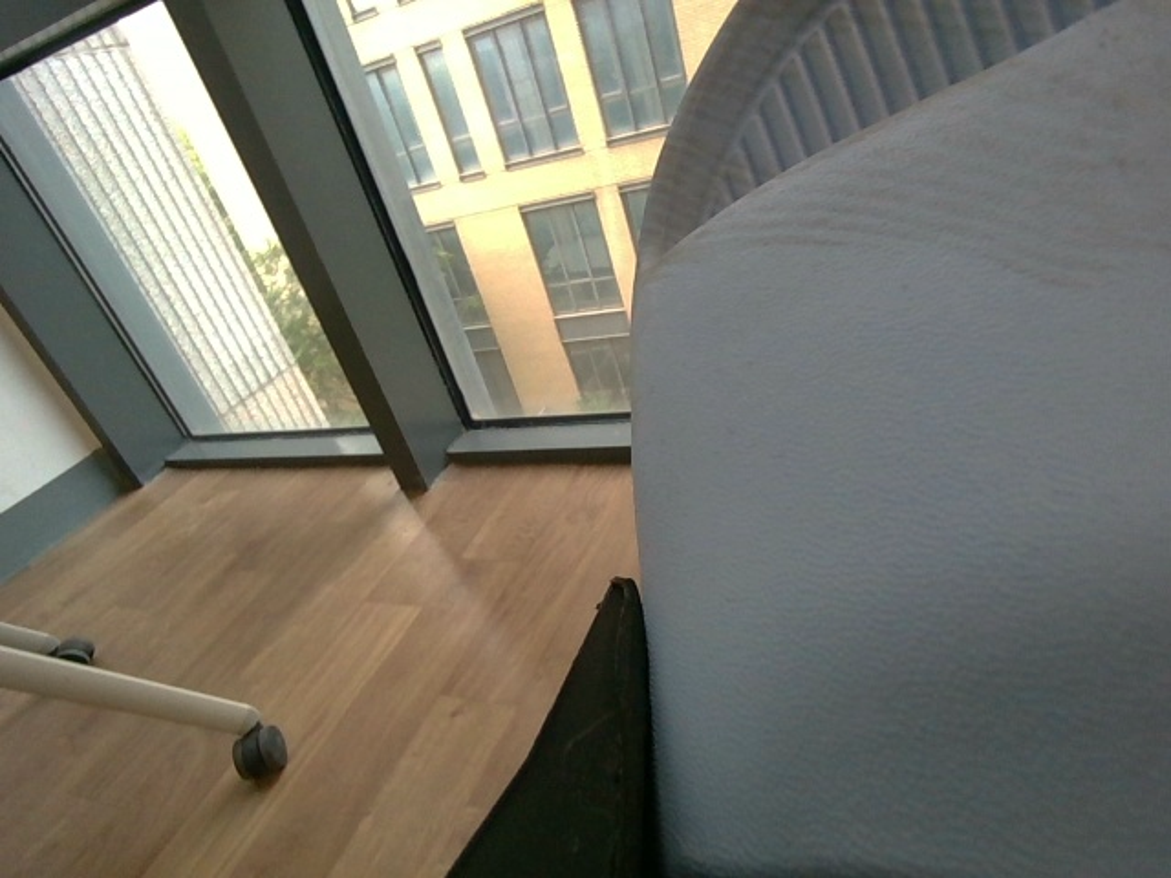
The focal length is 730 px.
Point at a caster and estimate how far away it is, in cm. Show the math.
Pixel: (258, 754)
Edge pixels: (233, 751), (286, 751)
Apparent size = 286 − 233 = 53 px
Physical size ≈ 5.6 cm
Depth = focal length × physical size ÷ apparent size = 730 × 5.6 ÷ 53 = 77.1 cm
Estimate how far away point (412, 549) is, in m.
1.110
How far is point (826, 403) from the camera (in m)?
0.070
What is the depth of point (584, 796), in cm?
6.1
